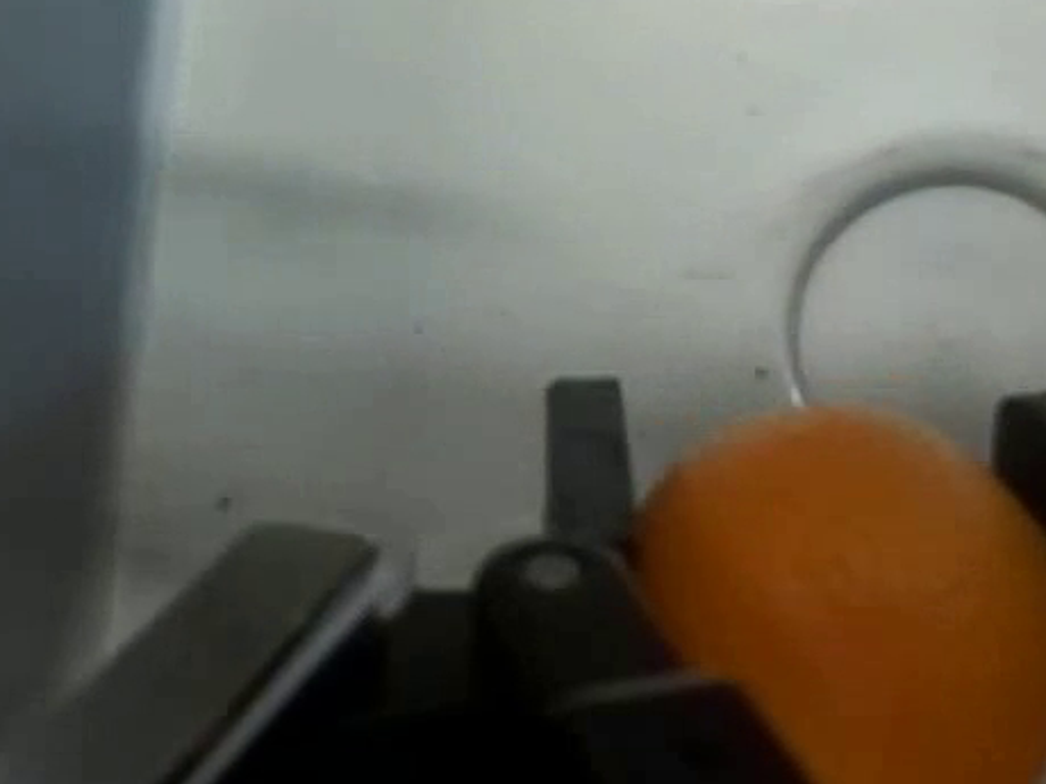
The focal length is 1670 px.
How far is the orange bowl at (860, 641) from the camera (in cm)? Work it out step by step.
Real span ~ 3.8 cm
Edges: (717, 439), (1041, 780)
Apparent span = sqrt((1041 - 717)**2 + (780 - 439)**2) = 470 px
Distance = focal length * real span / apparent span = 1670 * 3.8 / 470 = 13.5 cm
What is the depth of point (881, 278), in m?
0.20
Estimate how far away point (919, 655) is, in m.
0.13
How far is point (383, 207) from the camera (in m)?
0.21
